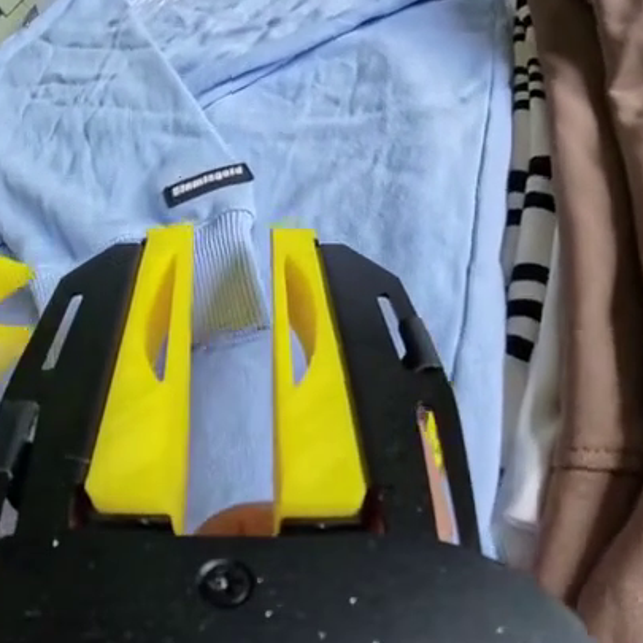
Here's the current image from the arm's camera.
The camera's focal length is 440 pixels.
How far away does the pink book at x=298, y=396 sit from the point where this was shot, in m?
no pink book visible
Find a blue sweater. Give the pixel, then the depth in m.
x=297, y=54, 0.269 metres
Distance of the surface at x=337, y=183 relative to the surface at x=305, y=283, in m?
0.133
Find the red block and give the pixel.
not in view
